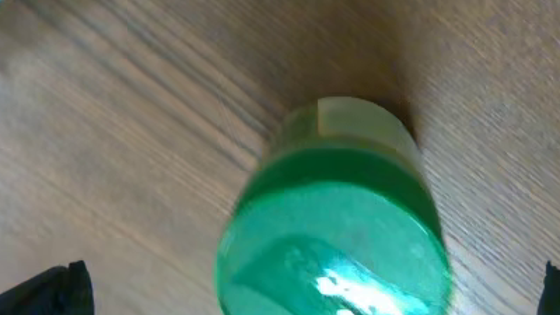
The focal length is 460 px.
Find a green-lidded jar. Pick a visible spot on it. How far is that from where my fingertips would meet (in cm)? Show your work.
Where the fingertips would meet: pixel (301, 296), depth: about 9.5 cm
Green-lidded jar: pixel (332, 266), depth: about 12.0 cm
Forward = object depth - fingertip depth = 12.0 - 9.5 = 2.5 cm
Right of the fingertips: about 0.8 cm
Down from the fingertips: about 0.1 cm
Total distance = sqrt(forward^2 + right^2 + down^2) = sqrt(2.5^2 + 0.8^2 + 0.1^2) = 2.6 cm
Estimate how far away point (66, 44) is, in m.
0.20
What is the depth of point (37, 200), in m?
0.23
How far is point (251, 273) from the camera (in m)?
0.12
